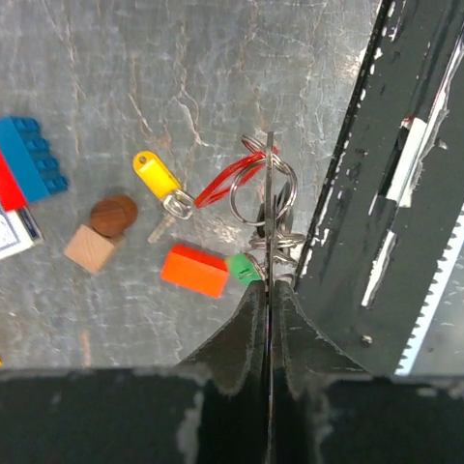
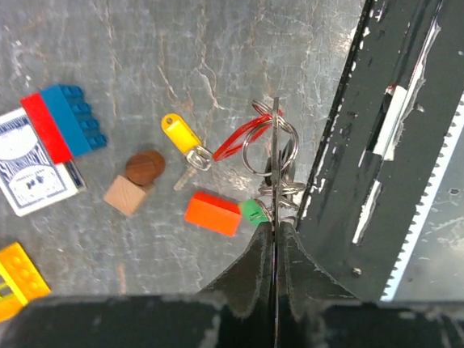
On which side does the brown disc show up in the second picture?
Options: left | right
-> left
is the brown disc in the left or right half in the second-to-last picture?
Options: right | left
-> left
